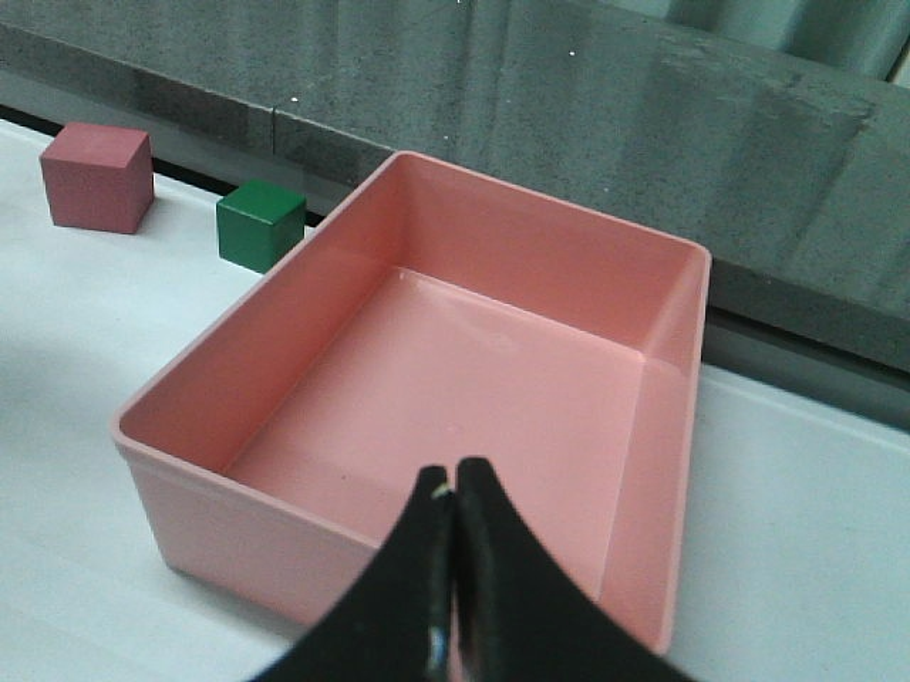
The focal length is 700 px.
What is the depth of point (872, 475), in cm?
50.0
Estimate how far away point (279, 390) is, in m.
0.433
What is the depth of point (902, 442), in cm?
53.2
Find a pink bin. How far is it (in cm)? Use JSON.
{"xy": [465, 313], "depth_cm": 54.8}
